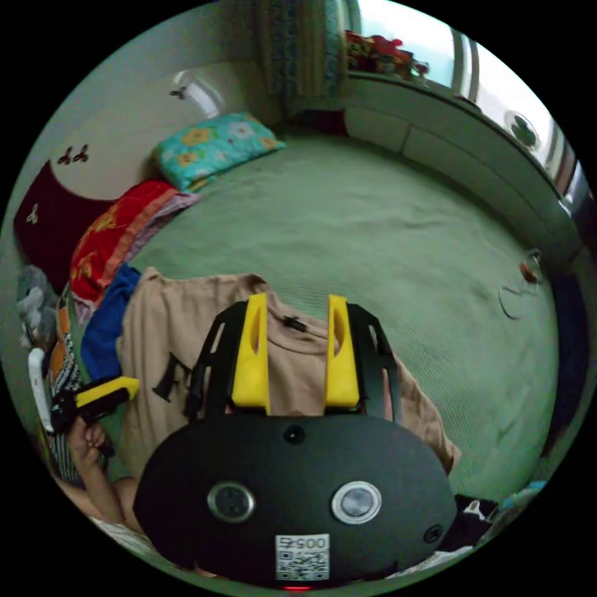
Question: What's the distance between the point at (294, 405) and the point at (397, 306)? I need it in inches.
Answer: 10.1

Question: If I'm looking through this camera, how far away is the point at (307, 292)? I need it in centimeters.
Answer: 32.2

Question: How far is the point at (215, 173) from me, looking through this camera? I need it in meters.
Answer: 0.562

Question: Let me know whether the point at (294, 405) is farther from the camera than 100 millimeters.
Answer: yes

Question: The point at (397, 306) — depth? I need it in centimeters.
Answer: 30.7

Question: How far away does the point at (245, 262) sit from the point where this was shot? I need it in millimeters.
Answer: 364

